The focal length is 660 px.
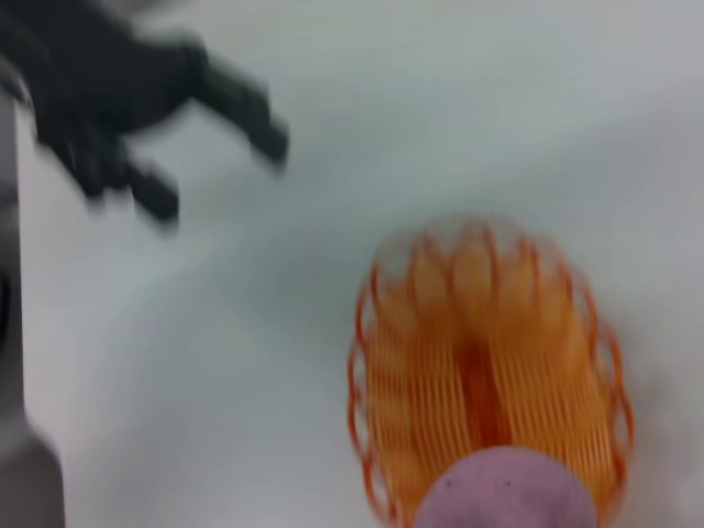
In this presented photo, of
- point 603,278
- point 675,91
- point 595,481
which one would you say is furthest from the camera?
point 675,91

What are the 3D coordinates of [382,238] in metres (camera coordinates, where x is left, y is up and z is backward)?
(-0.016, 0.020, -0.479)

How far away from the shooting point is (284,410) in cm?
41.5

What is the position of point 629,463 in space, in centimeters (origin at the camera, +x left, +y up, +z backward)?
(-13.6, -10.0, -33.8)

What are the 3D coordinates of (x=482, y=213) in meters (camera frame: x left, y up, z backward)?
(-0.086, 0.036, -0.467)

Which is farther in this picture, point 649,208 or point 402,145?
point 402,145

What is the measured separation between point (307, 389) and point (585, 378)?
166 millimetres

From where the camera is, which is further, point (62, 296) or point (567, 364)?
point (62, 296)

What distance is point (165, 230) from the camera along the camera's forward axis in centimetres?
55.5

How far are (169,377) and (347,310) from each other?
0.427ft

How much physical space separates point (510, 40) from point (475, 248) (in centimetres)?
23.5

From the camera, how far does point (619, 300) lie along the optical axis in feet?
1.30

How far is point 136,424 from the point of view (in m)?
0.44

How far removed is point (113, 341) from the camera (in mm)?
495

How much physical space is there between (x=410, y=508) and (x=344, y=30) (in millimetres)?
476

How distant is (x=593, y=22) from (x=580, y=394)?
341mm

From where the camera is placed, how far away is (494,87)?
1.783 ft

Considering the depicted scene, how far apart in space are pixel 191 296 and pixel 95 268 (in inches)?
4.21

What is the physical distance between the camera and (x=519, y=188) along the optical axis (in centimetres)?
47.1

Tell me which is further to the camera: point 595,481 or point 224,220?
point 224,220

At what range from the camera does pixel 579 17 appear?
565mm

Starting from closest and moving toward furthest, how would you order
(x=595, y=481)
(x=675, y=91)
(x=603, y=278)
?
(x=595, y=481) → (x=603, y=278) → (x=675, y=91)

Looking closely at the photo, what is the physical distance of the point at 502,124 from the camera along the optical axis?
1.688 ft
